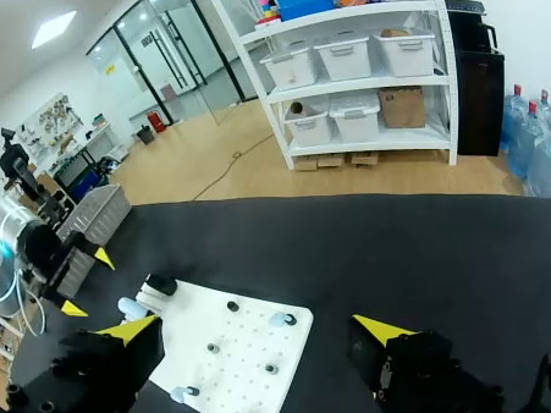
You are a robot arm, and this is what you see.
The point at x=310, y=395 is less than 100 mm from camera, true?
Answer: No
The point at x=72, y=89 is less than 7200 mm from camera, true?
Answer: Yes
The point at x=186, y=75 is less than 5800 mm from camera, true?
Answer: Yes
